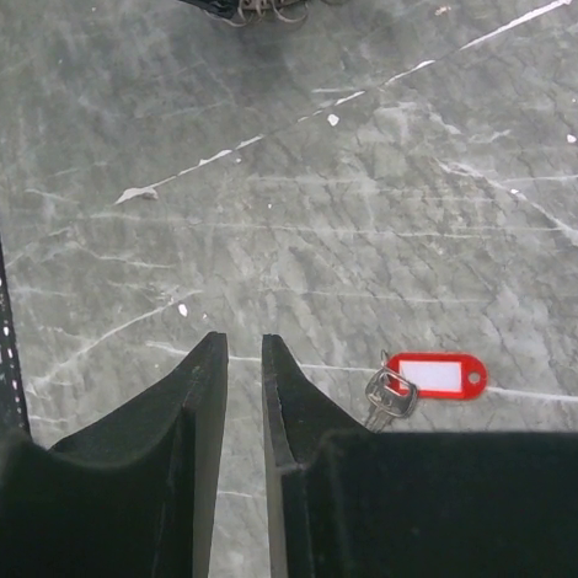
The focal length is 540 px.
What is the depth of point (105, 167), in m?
0.362
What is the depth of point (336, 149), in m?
0.303
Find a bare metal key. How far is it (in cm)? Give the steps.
Location: (391, 406)
Endpoints: (365, 392), (407, 416)
Span in pixels = sqrt((407 - 365)^2 + (416 - 392)^2) = 48 px
Actual span ≈ 2.4 cm
Distance from the camera = focal length * actual span / span in pixels = 540 * 2.4 / 48 = 27.0 cm
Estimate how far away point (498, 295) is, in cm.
26.2
